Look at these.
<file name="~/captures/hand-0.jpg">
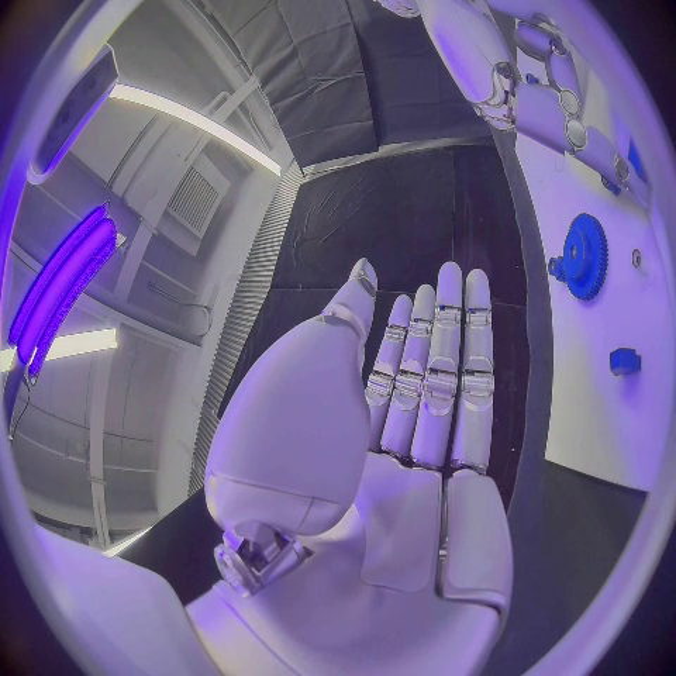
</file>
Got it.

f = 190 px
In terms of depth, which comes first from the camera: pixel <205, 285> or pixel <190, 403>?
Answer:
pixel <190, 403>
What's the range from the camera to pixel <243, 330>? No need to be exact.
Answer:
4 ft
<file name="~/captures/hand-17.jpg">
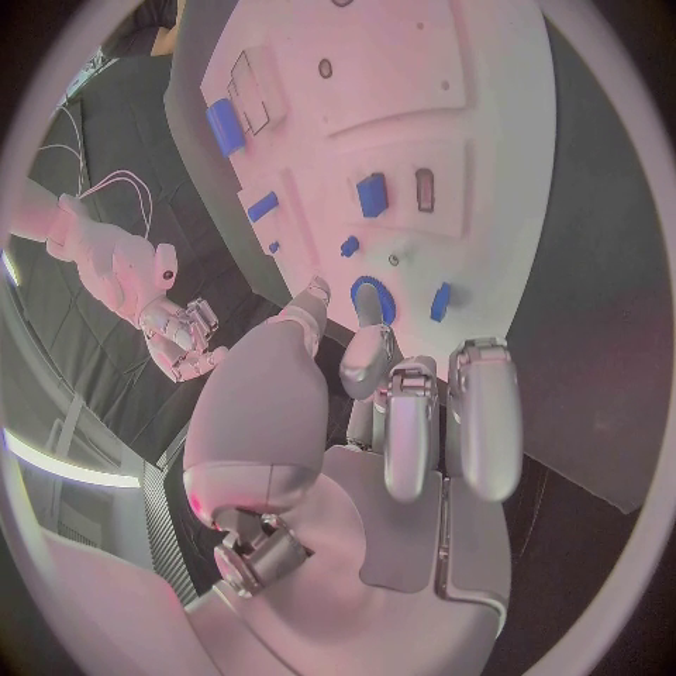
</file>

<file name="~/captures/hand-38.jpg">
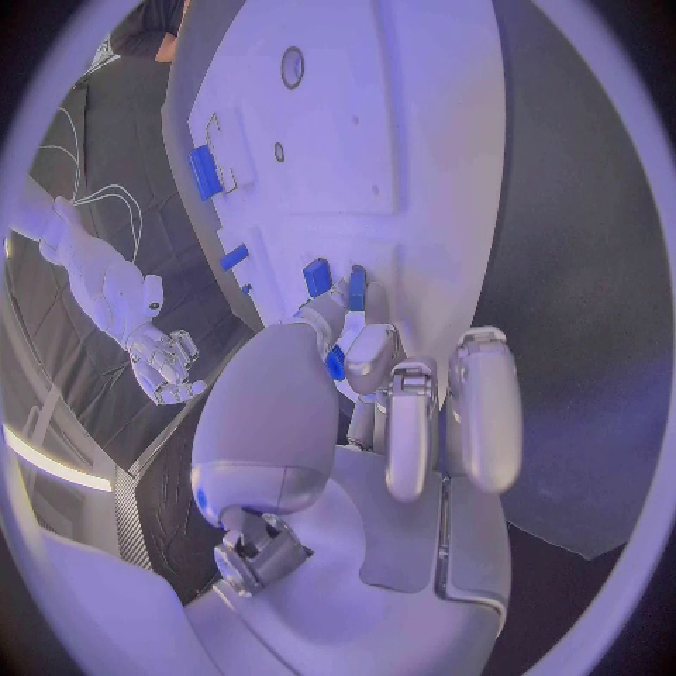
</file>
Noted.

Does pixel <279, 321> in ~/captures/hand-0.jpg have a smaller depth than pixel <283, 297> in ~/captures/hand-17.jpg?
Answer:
nope
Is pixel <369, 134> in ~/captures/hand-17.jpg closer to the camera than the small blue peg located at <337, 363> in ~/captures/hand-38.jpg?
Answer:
yep
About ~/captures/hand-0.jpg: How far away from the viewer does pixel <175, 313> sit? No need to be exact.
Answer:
5 ft
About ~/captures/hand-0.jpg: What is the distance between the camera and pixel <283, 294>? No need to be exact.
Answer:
4 ft
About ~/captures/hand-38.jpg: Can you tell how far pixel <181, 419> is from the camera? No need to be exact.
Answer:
3 ft
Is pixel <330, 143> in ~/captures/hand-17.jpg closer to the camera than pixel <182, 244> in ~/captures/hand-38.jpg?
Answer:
yep
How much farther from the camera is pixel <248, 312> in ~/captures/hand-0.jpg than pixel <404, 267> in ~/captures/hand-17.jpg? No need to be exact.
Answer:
4 ft
